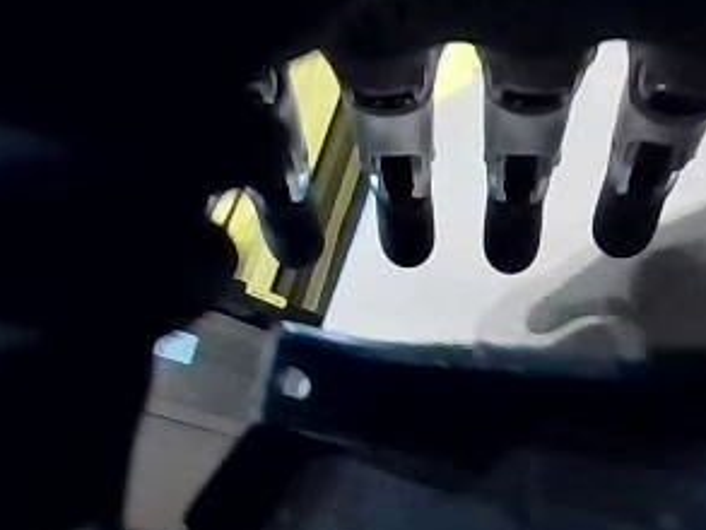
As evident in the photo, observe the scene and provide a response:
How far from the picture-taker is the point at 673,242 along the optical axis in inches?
6.55

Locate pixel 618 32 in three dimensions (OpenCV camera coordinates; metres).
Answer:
(0.028, -0.024, 0.084)

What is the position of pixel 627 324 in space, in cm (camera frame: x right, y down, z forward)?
(6.2, 1.3, 16.7)

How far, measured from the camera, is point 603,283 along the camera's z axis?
0.602 ft

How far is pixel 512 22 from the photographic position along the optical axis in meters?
0.083

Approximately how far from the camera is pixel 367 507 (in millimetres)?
120

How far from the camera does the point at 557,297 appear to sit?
200 millimetres

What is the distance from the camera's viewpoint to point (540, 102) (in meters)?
0.124

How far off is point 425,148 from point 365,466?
54 millimetres

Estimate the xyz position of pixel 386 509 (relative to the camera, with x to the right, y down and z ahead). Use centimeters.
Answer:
(0.5, 3.9, 11.8)

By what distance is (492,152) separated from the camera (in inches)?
5.61

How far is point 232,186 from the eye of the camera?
0.070 meters

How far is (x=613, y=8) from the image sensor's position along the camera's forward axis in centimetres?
8.1
